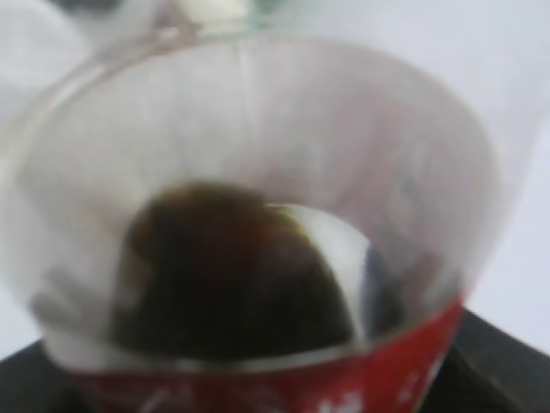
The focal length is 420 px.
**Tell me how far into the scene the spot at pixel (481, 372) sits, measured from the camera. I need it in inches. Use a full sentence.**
Seen from the camera, the spot at pixel (481, 372) lies at a depth of 2.5 inches.

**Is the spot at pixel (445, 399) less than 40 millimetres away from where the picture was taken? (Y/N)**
N

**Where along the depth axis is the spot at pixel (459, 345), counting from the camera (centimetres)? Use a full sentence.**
The camera is separated from the spot at pixel (459, 345) by 7.3 centimetres.

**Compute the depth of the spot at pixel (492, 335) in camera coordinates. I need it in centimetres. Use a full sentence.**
The distance from the camera to the spot at pixel (492, 335) is 7.7 centimetres.

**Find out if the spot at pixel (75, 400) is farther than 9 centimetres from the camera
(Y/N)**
N

